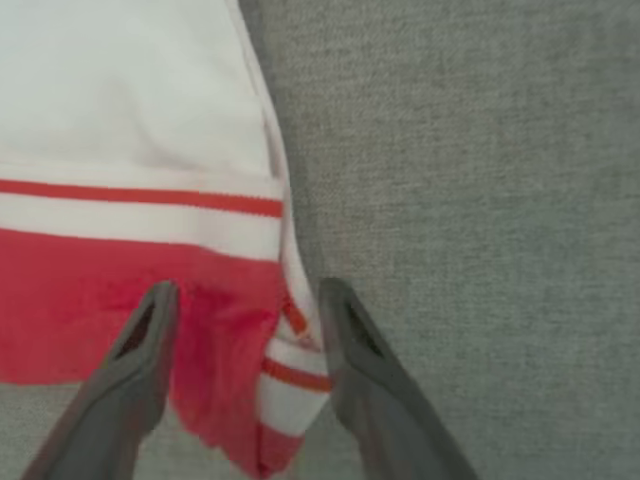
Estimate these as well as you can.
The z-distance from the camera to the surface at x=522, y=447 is 0.12 m.
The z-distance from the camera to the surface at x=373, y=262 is 0.12 m.
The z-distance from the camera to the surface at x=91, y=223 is 0.11 m.
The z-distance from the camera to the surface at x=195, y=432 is 0.13 m.
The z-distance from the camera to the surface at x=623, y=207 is 0.11 m.
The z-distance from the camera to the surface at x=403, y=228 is 0.12 m.
